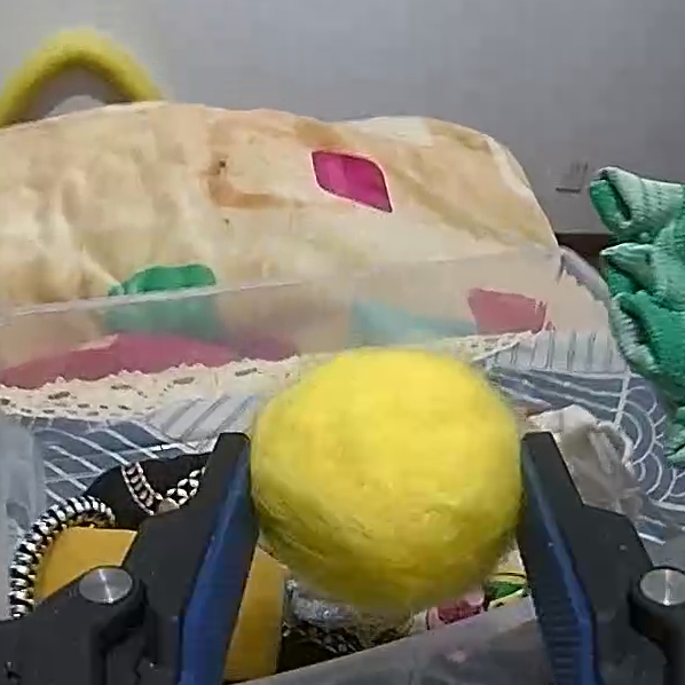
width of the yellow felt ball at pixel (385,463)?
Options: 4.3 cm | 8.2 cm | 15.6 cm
4.3 cm

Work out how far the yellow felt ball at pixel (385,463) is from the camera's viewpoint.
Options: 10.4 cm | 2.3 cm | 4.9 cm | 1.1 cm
10.4 cm

